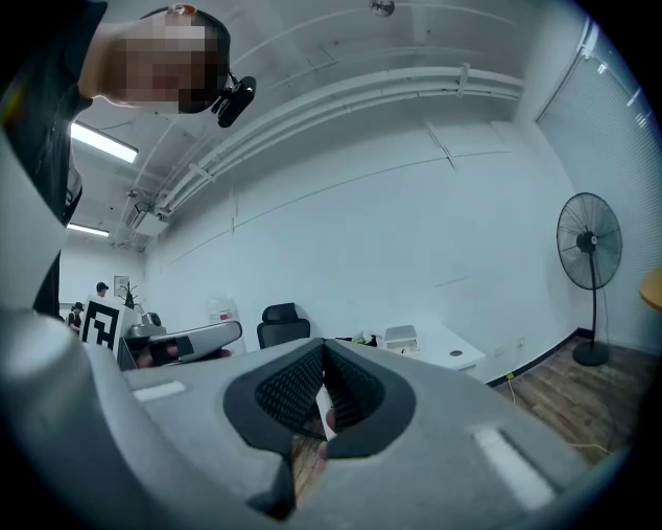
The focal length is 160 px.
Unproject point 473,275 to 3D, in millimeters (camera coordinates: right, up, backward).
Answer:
(1154, -87, -1030)

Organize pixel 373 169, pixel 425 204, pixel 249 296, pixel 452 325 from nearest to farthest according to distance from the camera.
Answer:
pixel 452 325 → pixel 425 204 → pixel 373 169 → pixel 249 296

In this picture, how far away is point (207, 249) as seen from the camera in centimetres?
189.1

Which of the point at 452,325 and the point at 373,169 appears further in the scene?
the point at 373,169

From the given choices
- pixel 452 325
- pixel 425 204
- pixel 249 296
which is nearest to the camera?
pixel 452 325

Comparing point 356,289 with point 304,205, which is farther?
point 304,205

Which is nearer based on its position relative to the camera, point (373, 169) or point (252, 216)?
point (373, 169)

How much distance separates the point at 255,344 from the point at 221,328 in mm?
1742

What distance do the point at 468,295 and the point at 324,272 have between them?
48.33 inches

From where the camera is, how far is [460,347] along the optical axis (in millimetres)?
644

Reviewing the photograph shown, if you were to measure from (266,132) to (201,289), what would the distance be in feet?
7.06

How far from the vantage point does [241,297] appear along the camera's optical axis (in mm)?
1626

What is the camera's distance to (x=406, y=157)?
1274 mm

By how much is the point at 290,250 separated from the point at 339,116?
177.8 cm

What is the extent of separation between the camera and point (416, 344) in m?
0.83

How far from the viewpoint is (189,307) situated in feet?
6.32

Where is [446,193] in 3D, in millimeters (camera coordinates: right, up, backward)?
(1020, 624, -1148)

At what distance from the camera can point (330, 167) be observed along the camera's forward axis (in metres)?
1.48

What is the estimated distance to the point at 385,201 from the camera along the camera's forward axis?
129.7cm

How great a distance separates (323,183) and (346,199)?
1.030 ft

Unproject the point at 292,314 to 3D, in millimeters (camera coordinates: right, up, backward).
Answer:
(-338, -438, -1351)

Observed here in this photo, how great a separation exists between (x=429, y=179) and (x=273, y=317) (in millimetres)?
1922

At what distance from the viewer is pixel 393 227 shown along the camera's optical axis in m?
1.26
